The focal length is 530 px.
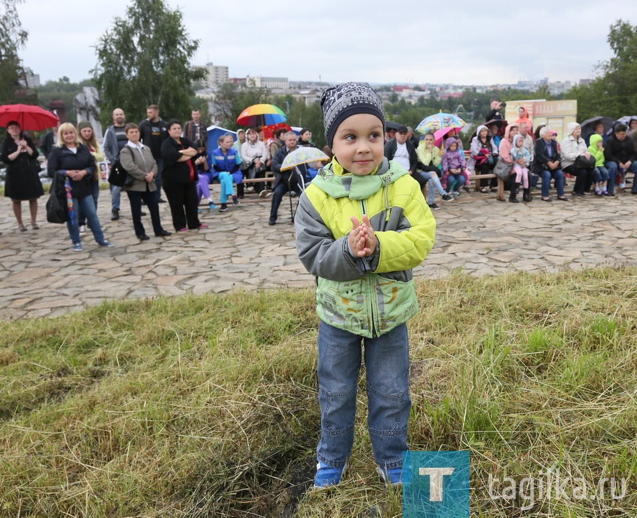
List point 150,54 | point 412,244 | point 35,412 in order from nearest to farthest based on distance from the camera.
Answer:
point 412,244
point 35,412
point 150,54

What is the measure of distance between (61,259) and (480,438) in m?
6.41

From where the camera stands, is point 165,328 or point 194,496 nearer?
point 194,496

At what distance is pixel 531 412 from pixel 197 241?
614cm

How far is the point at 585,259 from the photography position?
5988 mm

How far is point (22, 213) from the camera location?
11.3 m

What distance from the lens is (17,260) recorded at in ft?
24.0

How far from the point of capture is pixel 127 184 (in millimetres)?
7703

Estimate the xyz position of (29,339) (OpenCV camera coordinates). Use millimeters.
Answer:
(-2304, 645, 4250)

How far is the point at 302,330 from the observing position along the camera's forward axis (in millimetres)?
4059

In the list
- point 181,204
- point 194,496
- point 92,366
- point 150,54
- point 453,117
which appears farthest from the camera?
point 150,54

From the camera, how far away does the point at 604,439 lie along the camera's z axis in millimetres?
2479

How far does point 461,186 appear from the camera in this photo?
11.1 metres

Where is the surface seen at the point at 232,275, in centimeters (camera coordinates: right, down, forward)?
(-99, 19, 609)

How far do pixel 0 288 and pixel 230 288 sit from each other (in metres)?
2.75

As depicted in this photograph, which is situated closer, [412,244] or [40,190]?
[412,244]

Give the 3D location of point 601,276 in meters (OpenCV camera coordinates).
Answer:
(2.54, 0.15, 4.78)

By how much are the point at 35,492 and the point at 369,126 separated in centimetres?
224

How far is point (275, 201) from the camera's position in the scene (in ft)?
29.6

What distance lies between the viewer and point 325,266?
6.72ft

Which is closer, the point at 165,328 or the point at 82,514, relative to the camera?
the point at 82,514

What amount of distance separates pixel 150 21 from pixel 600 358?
3963 centimetres

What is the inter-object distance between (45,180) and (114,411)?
2140 centimetres
